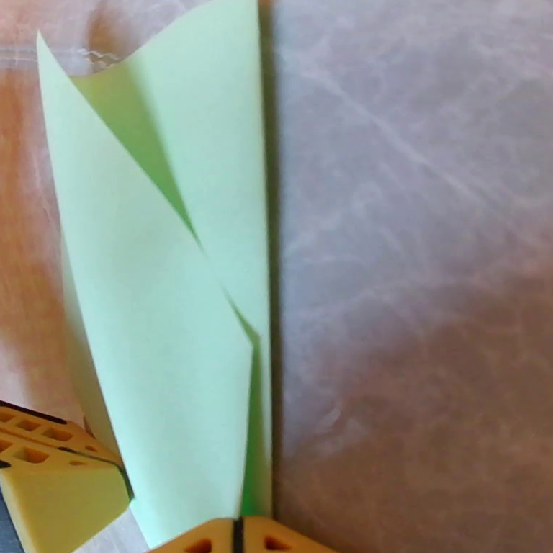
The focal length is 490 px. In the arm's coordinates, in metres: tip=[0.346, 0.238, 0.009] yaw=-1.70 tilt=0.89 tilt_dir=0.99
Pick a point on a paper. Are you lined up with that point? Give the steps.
Paper: at (155, 141)
Going straight down, the gripper lands at: (257, 512)
Offset right in the image: about -0.026 m
Offset up in the image: about 0.077 m
Image right, in the arm's axes = (cos(yaw), sin(yaw)) = (cos(-1.70), sin(-1.70)) = (-0.129, -0.992)
Image up, in the arm's axes = (-sin(yaw), cos(yaw)) = (0.992, -0.129)
Move = offset right * image right + offset up * image up = -0.026 * (-0.129, -0.992) + 0.077 * (0.992, -0.129) = (0.080, 0.016) m
Target = tip + move = (0.346, 0.238) + (0.080, 0.016) = (0.426, 0.254) m
Length of the move = sqrt(0.080^2 + 0.016^2) = 0.082 m
Lined up (within 0.02 m)? 0.082 >= 0.02, so no
